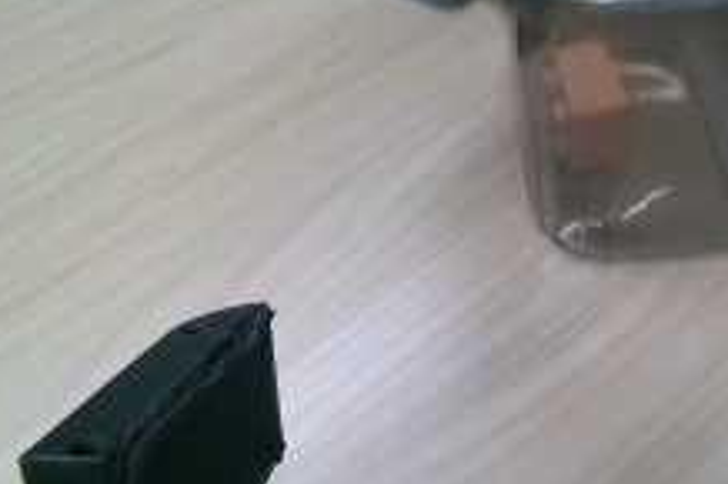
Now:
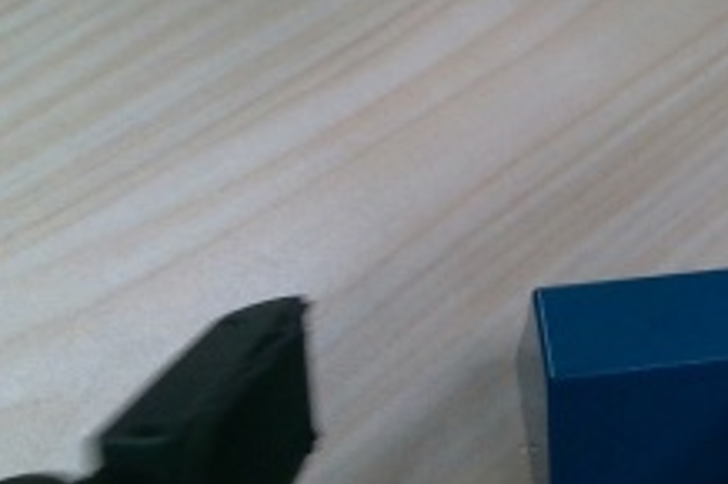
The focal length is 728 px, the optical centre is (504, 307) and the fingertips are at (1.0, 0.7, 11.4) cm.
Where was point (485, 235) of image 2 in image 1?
[648, 461]
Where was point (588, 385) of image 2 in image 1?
out of view
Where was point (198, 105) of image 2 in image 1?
[467, 381]
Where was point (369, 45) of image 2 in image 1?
[564, 335]
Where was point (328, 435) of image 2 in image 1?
out of view
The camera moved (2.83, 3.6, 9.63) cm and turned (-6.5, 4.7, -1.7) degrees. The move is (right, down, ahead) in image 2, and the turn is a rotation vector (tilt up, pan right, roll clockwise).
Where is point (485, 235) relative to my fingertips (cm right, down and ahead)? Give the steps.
In image 1: (648, 461)
Lens distortion: small
Corrected for the turn = (648, 461) rotated by (6.5, -4.7, 1.7) degrees = (582, 378)
Disparity in y = 378 - 235 = 143 px
Pixels from centre = 378 - 307 = 71 px
Depth = (focal length * move down - pixels from centre * move ahead) / disparity = (728 * 3.6 - 71 * 9.63) / 143 = (2620.8 - 683.73) / 143 = 1937.07 / 143 = 13.5 cm
Right of the camera = (x - centre x) * depth / focal length = (485 - 504) * 13.5 / 728 = -0.4 cm
Down from the camera = (y - centre y) * depth / focal length = (235 - 307) * 13.5 / 728 = -1.3 cm
Offset = (right, down, depth) - fingertips = (-0.4, -1.3, 13.5) - (1.0, 0.7, 11.4) = (-1.4, -2.0, 2.1) cm
Would the fingertips close on that exact spot? no
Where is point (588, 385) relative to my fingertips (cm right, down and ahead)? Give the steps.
In image 1: out of view, so can't triangulate
Depth by eye ≈ 9.5 cm
Right of the camera = (x - centre x) * depth / focal length = (588 - 504) * 9.5 / 728 = 1.1 cm
Down from the camera = (y - centre y) * depth / focal length = (385 - 307) * 9.5 / 728 = 1.0 cm
Offset = (right, down, depth) - fingertips = (1.1, 1.0, 9.5) - (1.0, 0.7, 11.4) = (0.1, 0.3, -1.9) cm
Would the fingertips close on that exact spot? yes
